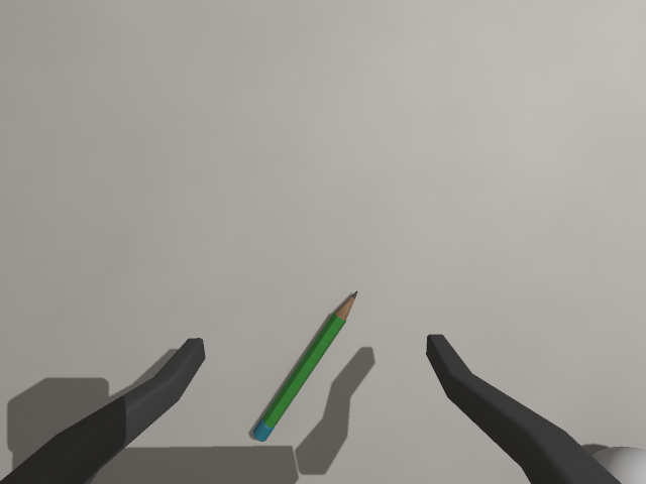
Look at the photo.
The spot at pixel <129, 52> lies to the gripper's left.
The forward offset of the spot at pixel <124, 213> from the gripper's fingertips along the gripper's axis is fifty-two millimetres.
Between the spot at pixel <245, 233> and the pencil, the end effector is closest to the pencil.
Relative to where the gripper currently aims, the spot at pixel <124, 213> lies one hundred seventeen millimetres left and fifty-seven millimetres up.
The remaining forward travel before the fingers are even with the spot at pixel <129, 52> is seventy-three millimetres.
